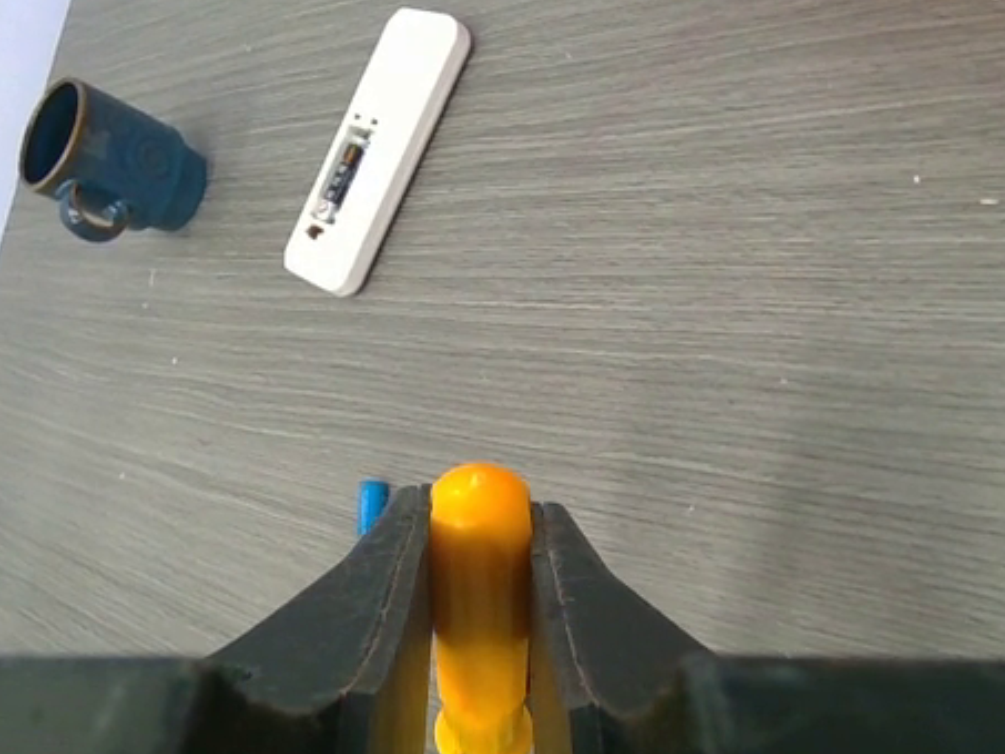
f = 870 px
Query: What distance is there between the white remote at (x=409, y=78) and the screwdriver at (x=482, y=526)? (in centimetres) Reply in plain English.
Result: Taking depth into account, the white remote at (x=409, y=78) and the screwdriver at (x=482, y=526) are 30.0 centimetres apart.
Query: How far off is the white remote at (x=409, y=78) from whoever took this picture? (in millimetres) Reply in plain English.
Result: From the lens, the white remote at (x=409, y=78) is about 379 millimetres away.
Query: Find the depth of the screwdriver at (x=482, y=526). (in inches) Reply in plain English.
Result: Measured from the camera, the screwdriver at (x=482, y=526) is 5.1 inches away.
